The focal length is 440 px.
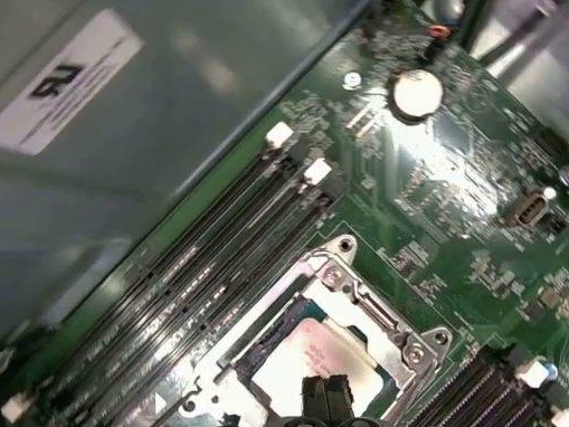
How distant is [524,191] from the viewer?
0.186m

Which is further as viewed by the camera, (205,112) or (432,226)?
(432,226)

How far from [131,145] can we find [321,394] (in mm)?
95

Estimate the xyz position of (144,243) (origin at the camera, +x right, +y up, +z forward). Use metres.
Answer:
(-0.059, -0.013, 0.189)

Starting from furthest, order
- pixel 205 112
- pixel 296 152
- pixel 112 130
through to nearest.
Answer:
pixel 296 152, pixel 205 112, pixel 112 130

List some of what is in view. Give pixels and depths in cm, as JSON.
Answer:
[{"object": "motherboard", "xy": [468, 226], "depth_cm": 18.6}, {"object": "cpu", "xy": [302, 360], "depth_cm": 17.8}, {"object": "socket", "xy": [389, 322], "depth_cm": 18.0}]

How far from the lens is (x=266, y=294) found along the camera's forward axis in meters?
0.186

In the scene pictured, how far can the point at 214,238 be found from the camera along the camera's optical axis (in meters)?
0.187

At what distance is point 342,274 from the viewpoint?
0.591 feet

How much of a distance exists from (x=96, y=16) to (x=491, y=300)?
0.177 m

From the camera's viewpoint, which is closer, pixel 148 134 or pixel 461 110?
pixel 148 134

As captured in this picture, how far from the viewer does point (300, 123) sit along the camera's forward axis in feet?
0.624

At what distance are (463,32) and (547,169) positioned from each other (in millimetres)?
72

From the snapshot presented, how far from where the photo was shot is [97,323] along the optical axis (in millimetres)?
188

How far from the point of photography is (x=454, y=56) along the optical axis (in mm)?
189

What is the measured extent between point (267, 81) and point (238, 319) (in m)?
0.097

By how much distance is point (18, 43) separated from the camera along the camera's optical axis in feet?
0.209

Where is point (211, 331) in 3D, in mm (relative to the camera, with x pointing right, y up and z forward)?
(-31, -50, 187)
